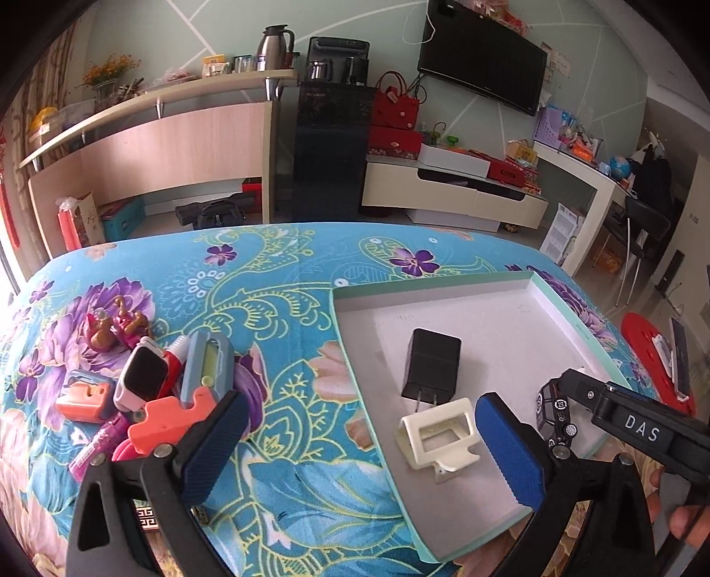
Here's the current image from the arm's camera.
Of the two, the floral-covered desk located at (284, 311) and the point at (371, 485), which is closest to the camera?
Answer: The point at (371, 485).
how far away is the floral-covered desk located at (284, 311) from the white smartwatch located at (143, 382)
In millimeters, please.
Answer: 149 mm.
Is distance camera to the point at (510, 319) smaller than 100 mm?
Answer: No.
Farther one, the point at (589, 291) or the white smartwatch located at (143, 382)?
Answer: The point at (589, 291).
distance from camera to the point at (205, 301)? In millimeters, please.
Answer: 250 mm.
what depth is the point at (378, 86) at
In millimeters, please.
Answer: 1069 mm.
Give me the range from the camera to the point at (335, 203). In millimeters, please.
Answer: 1212 mm.
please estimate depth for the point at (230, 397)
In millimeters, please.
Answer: 97 mm.
